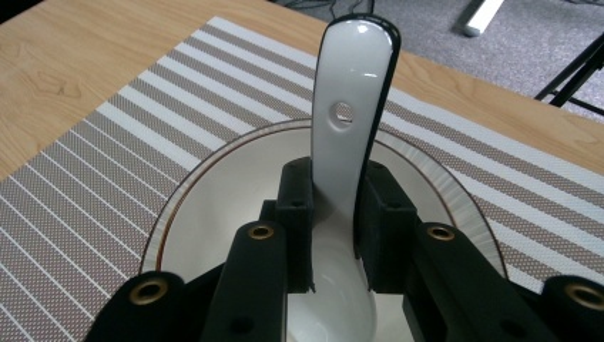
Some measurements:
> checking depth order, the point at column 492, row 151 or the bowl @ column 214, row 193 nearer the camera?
the bowl @ column 214, row 193
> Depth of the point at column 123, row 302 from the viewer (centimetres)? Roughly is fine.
6 cm
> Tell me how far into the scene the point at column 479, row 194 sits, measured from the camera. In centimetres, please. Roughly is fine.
20 cm
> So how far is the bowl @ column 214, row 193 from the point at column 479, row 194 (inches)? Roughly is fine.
7 in
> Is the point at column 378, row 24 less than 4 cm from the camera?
no
